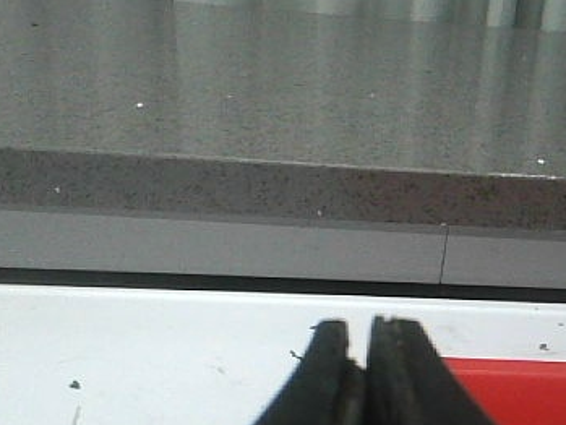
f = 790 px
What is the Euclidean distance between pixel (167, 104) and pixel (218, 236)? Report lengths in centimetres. Around 12.9 centimetres, point to point.
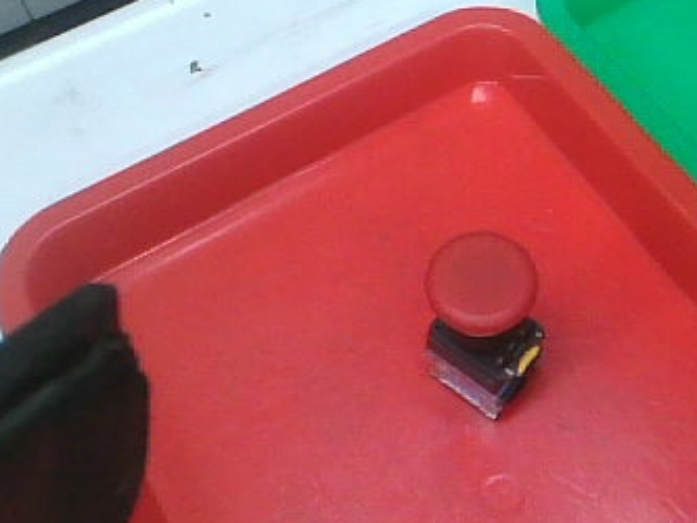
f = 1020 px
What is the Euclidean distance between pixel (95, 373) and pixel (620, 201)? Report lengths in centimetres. Around 35.7 centimetres, point to point.
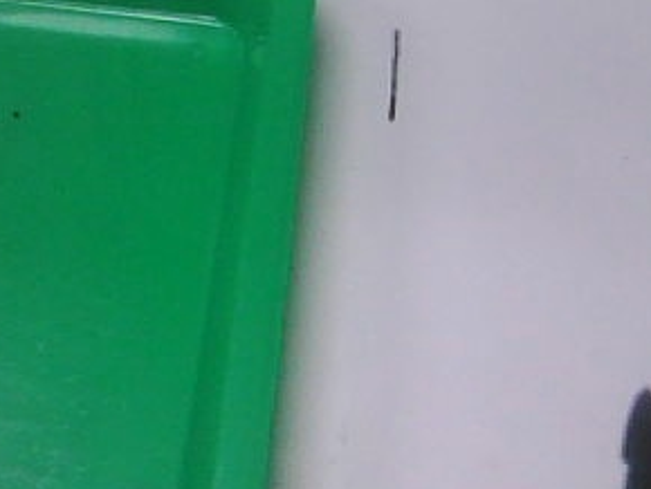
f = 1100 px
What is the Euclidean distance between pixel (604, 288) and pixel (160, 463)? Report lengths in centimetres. Around 14.6 centimetres, point to point.
